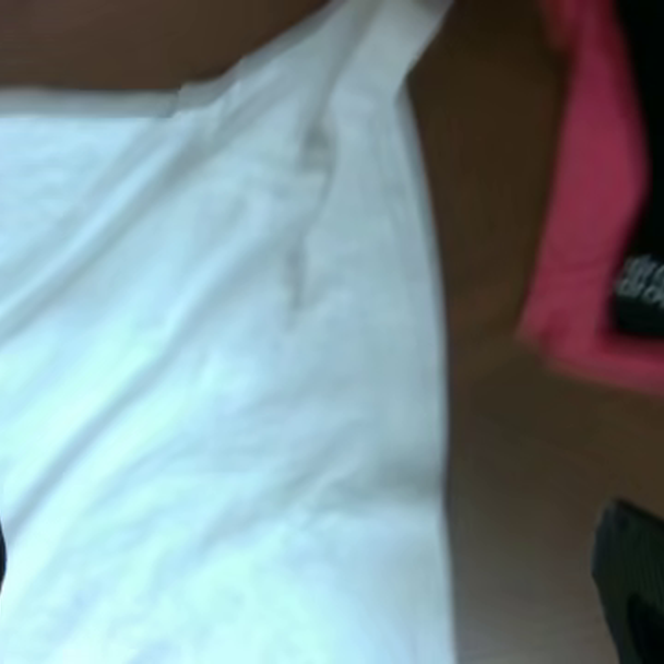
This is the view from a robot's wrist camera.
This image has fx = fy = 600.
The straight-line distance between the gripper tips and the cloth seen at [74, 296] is 28 cm.
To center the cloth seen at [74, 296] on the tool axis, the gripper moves 13 cm to the left and 5 cm down.
